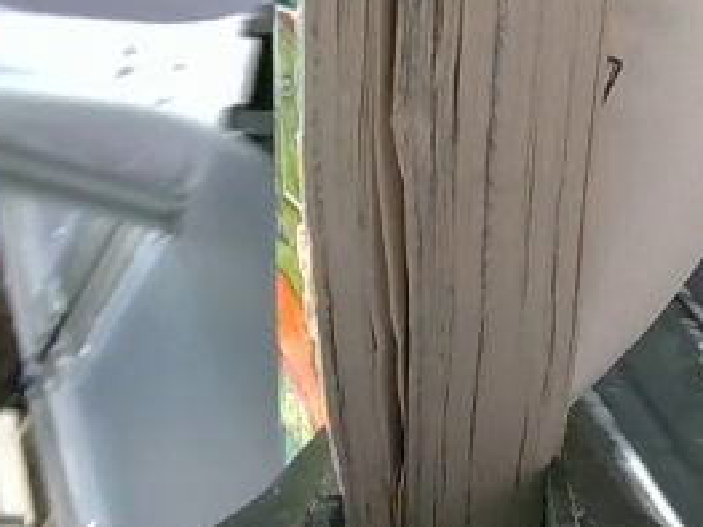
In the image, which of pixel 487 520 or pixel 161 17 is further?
pixel 161 17

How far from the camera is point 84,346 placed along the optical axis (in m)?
1.006

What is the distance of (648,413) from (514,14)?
1.362 ft

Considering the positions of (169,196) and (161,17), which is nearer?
(161,17)

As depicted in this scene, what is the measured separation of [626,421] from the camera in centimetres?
48.6

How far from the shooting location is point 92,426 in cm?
95.8

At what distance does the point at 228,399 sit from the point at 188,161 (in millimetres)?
230

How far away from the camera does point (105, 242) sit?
101.4 centimetres

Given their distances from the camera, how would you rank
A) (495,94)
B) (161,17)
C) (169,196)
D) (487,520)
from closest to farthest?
(495,94) < (487,520) < (161,17) < (169,196)

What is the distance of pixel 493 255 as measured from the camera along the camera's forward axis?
0.332 feet

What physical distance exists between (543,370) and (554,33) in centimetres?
3.6

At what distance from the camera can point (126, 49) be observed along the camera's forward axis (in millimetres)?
555

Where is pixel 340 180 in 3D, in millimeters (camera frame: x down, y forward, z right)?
(-7, 95, -1)

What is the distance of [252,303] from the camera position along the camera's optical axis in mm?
788

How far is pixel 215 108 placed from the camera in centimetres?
53.0

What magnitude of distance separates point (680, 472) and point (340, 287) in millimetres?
397

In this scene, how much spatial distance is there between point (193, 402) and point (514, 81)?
75.5 centimetres

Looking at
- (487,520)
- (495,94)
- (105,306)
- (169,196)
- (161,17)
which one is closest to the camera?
(495,94)

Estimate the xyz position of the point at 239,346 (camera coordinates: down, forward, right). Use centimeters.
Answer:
(6.2, 79.1, -8.1)

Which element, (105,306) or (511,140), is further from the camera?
(105,306)

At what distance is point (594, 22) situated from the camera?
0.309 feet

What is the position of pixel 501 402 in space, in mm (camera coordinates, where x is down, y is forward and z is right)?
(15, 110, 16)
